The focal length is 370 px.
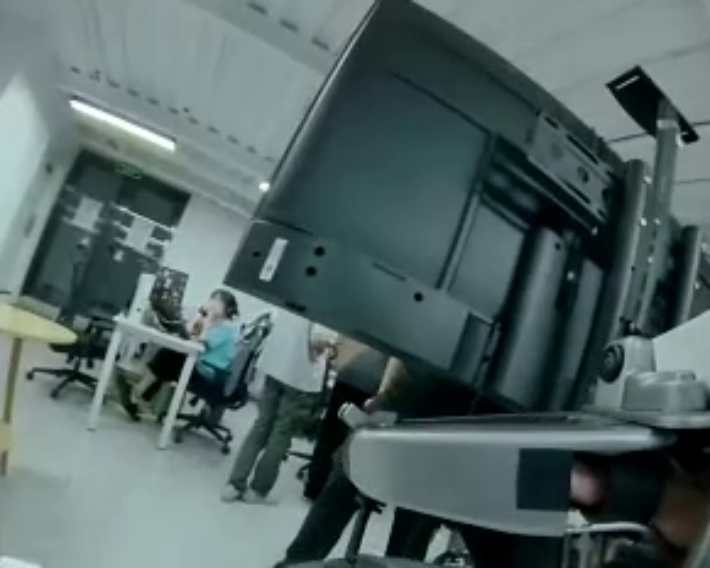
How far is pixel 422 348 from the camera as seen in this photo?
510 mm

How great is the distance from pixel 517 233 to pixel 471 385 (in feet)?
0.931

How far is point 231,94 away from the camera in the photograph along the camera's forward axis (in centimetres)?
327.3

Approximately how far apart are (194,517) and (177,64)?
354.4 cm

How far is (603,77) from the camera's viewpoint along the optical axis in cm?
177.4

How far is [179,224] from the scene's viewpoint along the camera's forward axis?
15.081 ft

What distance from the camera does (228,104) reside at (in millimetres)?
3445

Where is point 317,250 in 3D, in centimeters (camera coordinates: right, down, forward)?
(-5.1, -4.6, 50.9)

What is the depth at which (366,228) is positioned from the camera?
0.560 meters

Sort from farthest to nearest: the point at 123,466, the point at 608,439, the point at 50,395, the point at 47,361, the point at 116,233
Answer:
the point at 116,233
the point at 47,361
the point at 50,395
the point at 123,466
the point at 608,439

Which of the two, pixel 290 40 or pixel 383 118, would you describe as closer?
pixel 383 118

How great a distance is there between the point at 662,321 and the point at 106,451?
2.521 m

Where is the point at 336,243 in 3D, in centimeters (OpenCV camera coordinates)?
(-2.4, -5.5, 50.9)

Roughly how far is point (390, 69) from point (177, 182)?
4.772 meters

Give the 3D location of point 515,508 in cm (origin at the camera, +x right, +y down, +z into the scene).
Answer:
(4.7, 6.1, 8.8)

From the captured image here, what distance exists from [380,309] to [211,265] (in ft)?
15.048

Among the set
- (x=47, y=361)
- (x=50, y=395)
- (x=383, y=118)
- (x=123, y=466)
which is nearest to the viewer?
(x=383, y=118)

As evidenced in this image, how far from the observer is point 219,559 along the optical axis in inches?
47.56

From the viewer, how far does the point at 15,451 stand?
126.7 centimetres

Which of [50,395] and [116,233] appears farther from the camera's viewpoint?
[116,233]

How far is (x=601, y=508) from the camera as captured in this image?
84 mm

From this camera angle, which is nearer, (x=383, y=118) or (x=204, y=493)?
(x=383, y=118)

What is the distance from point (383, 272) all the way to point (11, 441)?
1.489 m
